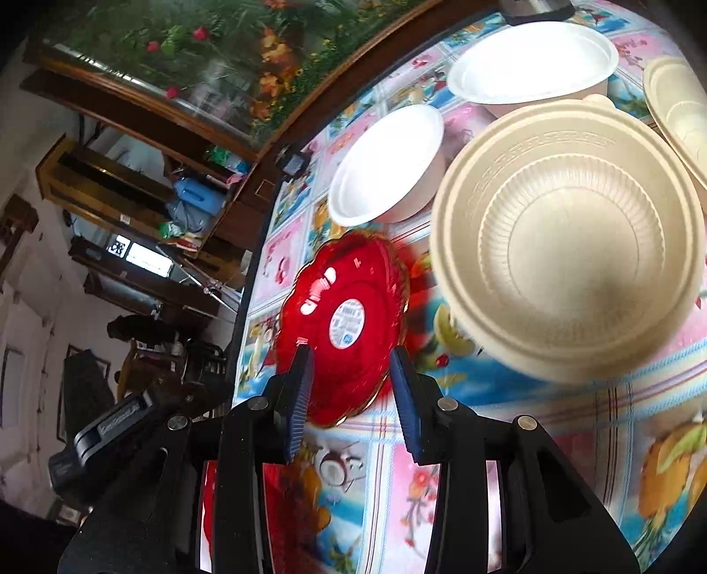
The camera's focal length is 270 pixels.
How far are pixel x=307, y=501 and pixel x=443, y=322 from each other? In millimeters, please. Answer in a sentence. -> A straight line from pixel x=307, y=501 to pixel x=443, y=322 would be 195 millimeters long.
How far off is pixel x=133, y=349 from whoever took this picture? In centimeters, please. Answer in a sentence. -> Along the camera's viewing axis, pixel x=133, y=349 is 102.1 centimeters out.
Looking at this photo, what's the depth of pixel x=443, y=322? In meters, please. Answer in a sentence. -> The depth of pixel x=443, y=322 is 0.167 meters.
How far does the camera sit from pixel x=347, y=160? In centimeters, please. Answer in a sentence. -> Pixel x=347, y=160 has a depth from the camera of 26.0 centimeters.
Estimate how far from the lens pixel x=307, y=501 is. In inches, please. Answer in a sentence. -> Pixel x=307, y=501 lies at roughly 7.3 inches from the camera.
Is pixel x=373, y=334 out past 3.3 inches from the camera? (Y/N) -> Y
